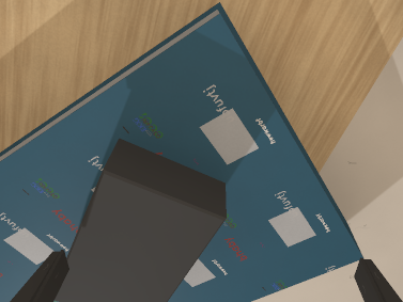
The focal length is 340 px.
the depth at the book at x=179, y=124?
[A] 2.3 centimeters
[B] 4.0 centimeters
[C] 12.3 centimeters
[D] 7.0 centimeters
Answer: C
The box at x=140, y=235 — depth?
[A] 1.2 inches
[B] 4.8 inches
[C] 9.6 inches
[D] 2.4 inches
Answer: B
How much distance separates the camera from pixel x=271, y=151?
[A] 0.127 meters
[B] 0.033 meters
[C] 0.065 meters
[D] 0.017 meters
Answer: A
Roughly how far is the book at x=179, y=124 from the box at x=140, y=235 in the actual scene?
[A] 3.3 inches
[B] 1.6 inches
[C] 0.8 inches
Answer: B
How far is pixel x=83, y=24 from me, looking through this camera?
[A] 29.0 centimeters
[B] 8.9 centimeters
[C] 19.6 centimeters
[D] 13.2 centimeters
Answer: D
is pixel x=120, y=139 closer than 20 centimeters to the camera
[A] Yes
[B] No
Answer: A
